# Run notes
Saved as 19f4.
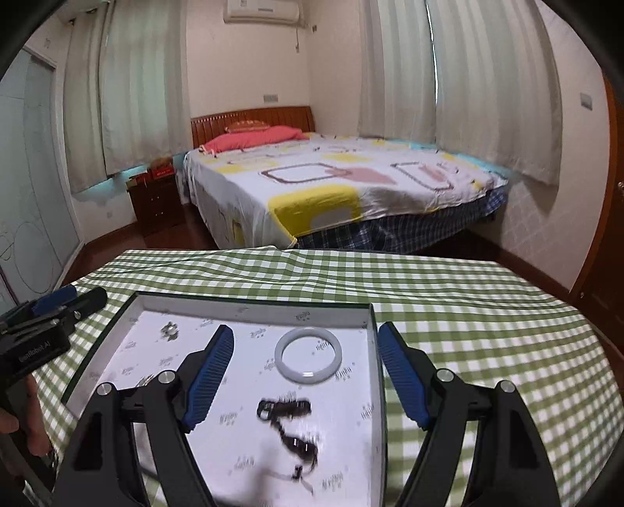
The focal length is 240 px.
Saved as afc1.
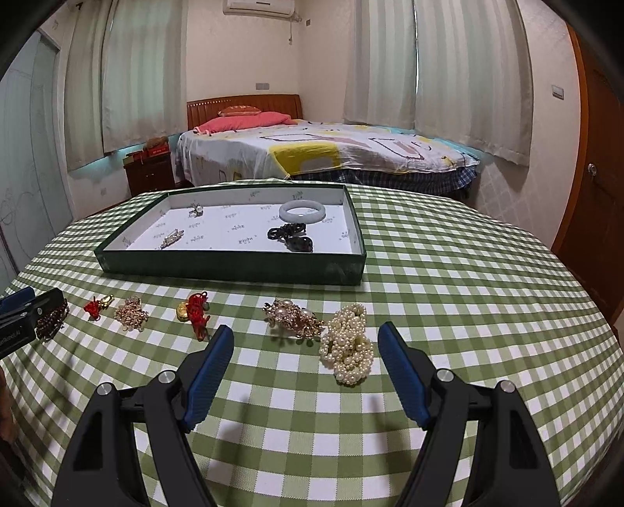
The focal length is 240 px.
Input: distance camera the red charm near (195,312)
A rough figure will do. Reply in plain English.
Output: That's 18 centimetres.
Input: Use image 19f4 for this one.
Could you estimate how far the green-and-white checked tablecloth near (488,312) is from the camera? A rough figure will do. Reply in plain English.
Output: Approximately 26 centimetres.
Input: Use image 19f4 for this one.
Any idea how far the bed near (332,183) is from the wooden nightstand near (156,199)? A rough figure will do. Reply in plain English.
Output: My estimate is 183 centimetres.
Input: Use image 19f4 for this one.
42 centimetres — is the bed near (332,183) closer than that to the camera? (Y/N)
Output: N
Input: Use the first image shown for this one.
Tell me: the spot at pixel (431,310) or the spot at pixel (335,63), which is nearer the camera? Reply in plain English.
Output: The nearer one is the spot at pixel (431,310).
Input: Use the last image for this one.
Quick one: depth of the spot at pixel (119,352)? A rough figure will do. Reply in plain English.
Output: That's 15 centimetres.
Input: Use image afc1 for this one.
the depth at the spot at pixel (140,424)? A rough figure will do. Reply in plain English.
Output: Somewhere near 10 centimetres.
